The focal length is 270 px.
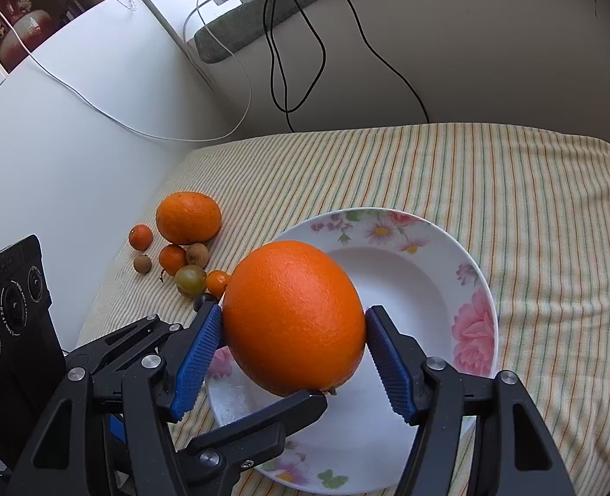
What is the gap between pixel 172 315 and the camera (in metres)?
0.25

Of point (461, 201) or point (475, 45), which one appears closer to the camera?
point (461, 201)

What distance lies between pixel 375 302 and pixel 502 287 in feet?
0.28

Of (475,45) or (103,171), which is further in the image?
(103,171)

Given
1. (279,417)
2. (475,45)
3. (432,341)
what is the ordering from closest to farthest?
(279,417) < (432,341) < (475,45)

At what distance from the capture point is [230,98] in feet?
1.62

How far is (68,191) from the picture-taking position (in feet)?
1.01

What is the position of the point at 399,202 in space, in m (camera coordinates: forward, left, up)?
(0.211, -0.078, 0.037)

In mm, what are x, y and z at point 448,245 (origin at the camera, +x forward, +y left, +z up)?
(141, -83, 1)

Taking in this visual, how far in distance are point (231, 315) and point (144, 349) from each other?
0.197 ft

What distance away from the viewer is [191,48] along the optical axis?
40.4 centimetres

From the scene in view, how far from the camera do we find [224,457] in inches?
2.61

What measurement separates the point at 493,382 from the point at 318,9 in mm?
423

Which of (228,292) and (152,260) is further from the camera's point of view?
(152,260)

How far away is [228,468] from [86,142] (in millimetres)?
487

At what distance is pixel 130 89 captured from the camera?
354mm

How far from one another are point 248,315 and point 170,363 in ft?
0.12

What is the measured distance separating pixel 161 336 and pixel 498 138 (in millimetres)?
310

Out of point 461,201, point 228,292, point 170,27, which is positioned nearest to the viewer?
point 228,292

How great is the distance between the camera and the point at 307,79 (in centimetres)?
37.6

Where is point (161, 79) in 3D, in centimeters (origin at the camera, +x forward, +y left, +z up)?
(39.8, 27.6, 32.7)

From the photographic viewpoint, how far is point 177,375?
0.223ft

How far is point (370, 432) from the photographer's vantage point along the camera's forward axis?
11.8 centimetres
